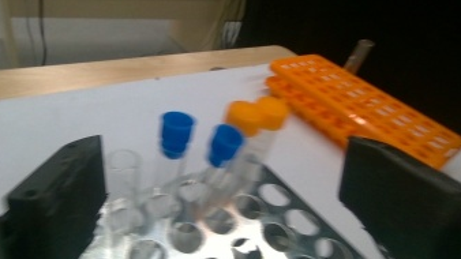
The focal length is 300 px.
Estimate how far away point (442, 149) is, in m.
0.342
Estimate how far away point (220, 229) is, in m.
0.163
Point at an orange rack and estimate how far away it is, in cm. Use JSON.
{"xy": [367, 97], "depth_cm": 40.7}
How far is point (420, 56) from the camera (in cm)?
96.1
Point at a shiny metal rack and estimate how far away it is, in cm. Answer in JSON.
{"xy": [247, 255], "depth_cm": 15.4}
